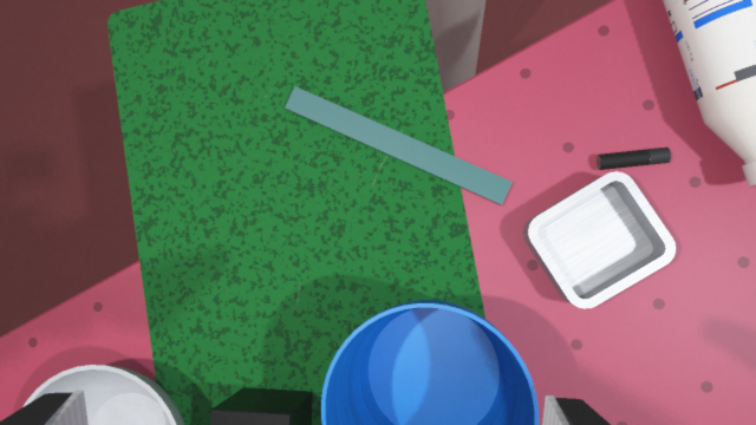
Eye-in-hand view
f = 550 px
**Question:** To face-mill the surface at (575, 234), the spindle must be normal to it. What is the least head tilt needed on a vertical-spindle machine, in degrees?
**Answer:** 0°

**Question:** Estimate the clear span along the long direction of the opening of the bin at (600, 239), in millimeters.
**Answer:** 62 mm

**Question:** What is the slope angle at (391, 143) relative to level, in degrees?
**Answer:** 0°

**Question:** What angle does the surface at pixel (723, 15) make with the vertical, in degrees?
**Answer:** 63°

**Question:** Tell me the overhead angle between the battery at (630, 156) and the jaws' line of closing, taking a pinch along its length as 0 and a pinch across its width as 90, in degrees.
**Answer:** 6°

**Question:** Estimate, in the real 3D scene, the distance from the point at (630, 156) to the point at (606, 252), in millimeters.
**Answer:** 64 mm

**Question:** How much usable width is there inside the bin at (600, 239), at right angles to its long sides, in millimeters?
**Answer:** 54 mm

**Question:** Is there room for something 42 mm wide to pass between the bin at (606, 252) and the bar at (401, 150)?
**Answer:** no

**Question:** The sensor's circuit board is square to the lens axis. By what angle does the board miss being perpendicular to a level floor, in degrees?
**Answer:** 82°

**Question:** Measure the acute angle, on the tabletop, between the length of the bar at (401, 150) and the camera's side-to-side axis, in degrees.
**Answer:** 25°

